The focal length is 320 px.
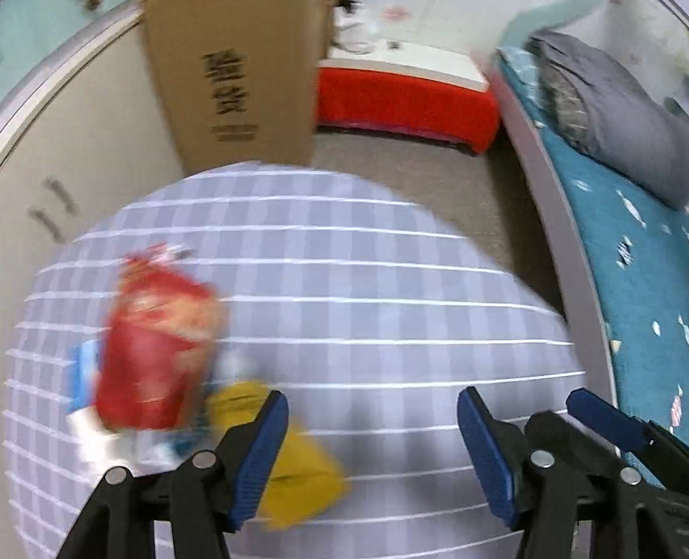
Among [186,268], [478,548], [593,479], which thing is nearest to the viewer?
[593,479]

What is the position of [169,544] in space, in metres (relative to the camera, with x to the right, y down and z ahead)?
(-0.141, 0.194, 0.156)

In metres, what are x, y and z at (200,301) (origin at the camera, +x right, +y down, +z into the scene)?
(-0.097, 0.013, 0.202)

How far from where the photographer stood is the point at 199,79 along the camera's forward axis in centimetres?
71.2

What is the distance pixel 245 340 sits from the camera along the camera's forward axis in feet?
0.770

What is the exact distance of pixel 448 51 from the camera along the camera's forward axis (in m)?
1.182

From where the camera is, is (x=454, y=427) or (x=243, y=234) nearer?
(x=454, y=427)

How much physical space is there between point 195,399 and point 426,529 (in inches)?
7.74

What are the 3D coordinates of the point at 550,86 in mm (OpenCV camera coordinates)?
(737, -752, 864)

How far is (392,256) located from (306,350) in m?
0.108

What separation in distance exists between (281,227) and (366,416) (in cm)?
17.3

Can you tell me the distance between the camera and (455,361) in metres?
0.237

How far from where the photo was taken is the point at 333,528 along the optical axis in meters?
0.176

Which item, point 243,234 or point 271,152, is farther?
point 271,152

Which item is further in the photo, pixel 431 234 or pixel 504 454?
pixel 431 234

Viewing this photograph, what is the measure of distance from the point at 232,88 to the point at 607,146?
4.001ft

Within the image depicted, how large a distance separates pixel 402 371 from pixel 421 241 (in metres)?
0.118

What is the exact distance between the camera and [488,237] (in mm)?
1186

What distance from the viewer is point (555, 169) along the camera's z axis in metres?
0.836

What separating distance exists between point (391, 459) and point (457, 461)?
0.052 metres

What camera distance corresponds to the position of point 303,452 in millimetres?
185

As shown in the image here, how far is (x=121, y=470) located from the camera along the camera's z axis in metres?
0.062

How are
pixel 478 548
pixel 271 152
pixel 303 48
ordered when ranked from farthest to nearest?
pixel 271 152 > pixel 303 48 > pixel 478 548
